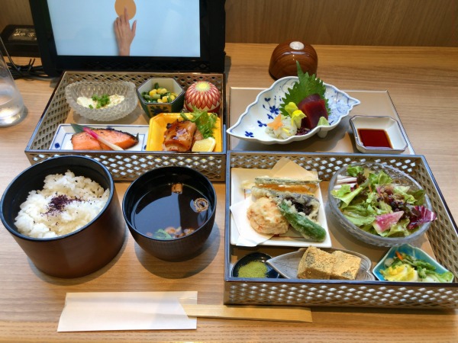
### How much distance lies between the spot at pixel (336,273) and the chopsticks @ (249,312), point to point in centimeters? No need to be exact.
9 centimetres.

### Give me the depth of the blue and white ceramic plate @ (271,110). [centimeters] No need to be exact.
75 centimetres.

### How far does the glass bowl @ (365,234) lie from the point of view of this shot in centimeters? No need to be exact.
60 centimetres.

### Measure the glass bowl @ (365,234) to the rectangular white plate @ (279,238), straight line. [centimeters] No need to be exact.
9 centimetres.

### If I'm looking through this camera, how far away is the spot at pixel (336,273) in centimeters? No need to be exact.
56 centimetres.

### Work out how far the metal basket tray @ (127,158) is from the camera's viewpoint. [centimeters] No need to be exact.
65 centimetres.

